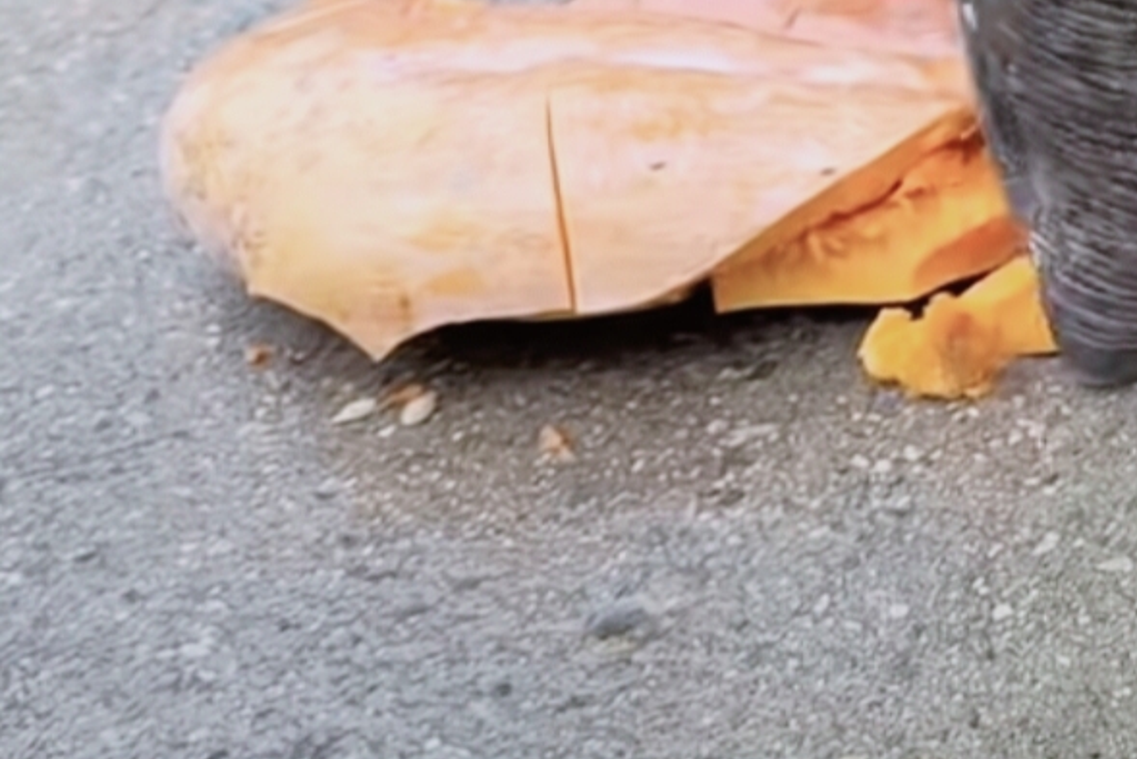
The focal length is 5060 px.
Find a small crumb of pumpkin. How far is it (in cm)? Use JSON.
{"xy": [960, 338], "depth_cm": 150.6}
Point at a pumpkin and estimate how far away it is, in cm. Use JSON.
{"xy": [775, 136], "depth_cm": 152.1}
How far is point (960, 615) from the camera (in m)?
1.422
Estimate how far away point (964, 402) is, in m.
1.503
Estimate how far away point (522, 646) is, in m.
1.426
